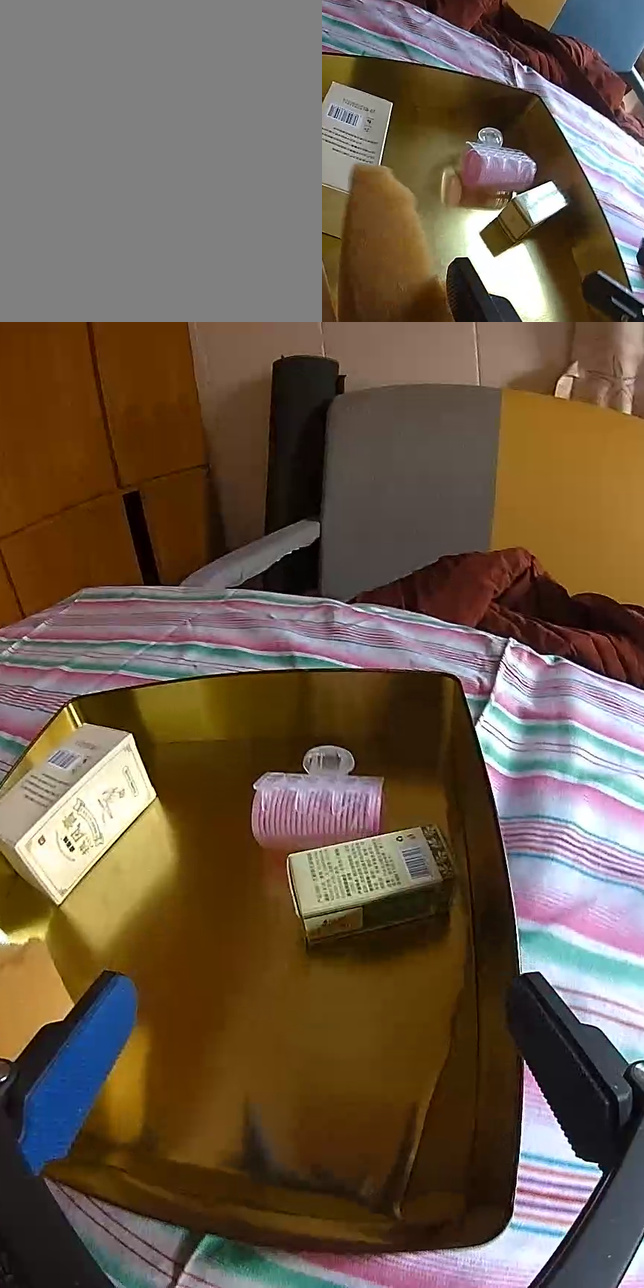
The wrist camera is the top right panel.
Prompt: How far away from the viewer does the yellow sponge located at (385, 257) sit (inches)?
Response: 5.2

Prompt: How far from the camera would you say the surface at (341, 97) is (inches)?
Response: 9.1

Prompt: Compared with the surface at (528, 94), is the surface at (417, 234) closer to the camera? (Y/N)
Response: Y

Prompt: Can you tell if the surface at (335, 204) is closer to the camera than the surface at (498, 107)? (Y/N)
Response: Y

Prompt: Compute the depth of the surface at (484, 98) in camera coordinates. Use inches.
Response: 14.5

